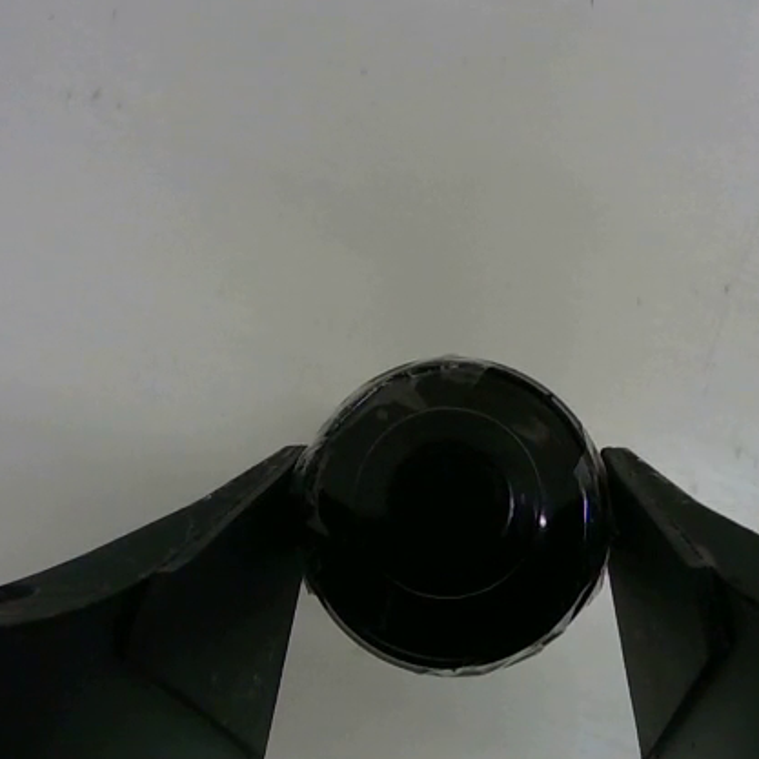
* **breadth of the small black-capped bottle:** 52 millimetres.
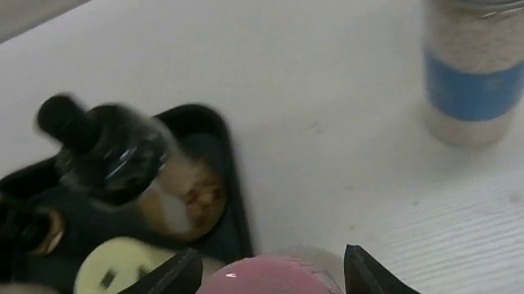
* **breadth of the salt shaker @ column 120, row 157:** 57 millimetres.
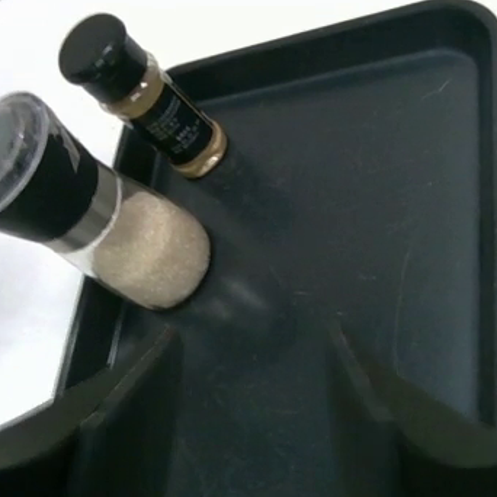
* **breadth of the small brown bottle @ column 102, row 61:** 35 millimetres.
